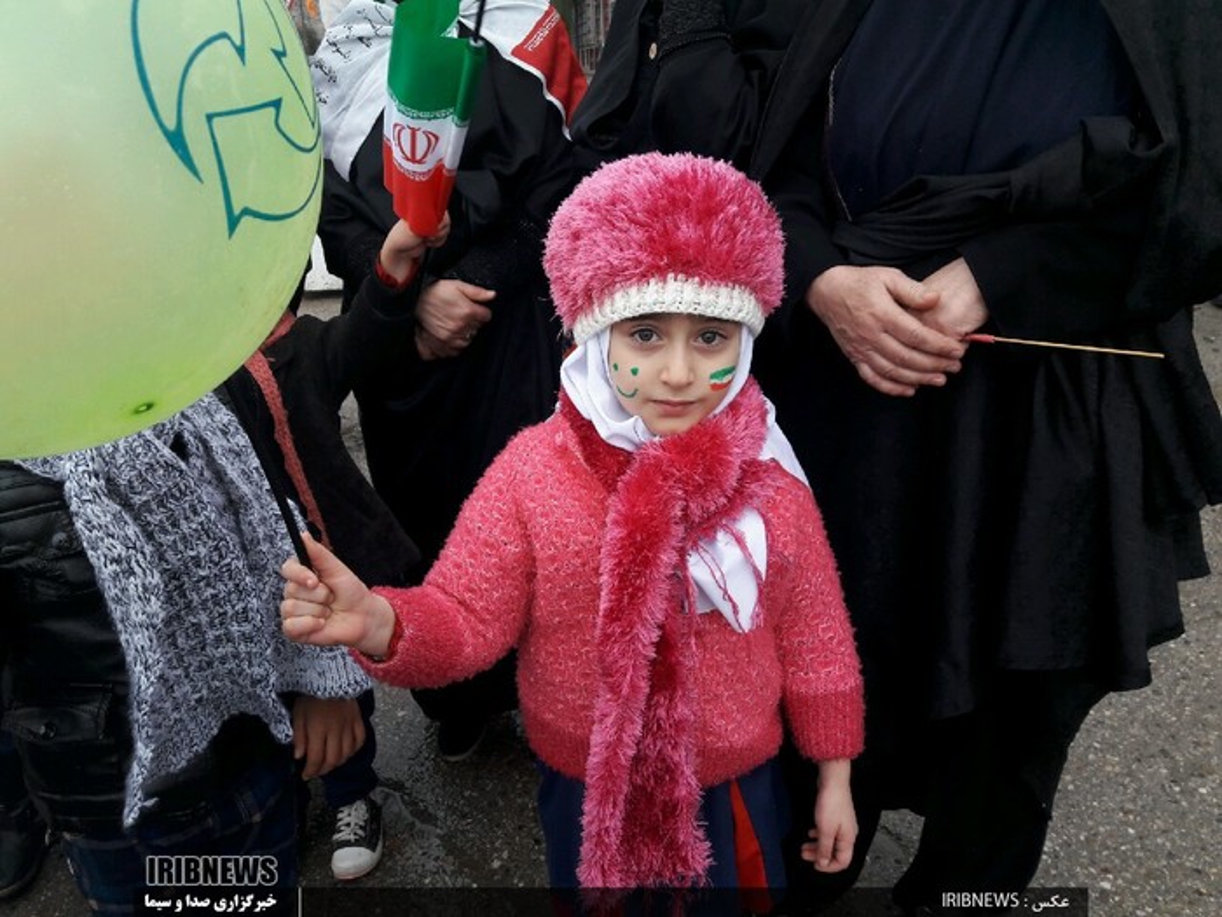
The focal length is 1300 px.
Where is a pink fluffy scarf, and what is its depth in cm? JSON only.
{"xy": [657, 640], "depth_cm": 136.6}
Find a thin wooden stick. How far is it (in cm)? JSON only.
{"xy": [1055, 344], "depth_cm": 137.1}
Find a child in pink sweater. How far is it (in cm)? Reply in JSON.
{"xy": [643, 558], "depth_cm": 134.9}
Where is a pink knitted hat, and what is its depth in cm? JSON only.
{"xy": [664, 245], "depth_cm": 133.3}
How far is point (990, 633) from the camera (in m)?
1.47
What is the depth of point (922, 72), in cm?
139.3
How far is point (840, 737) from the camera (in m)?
1.47
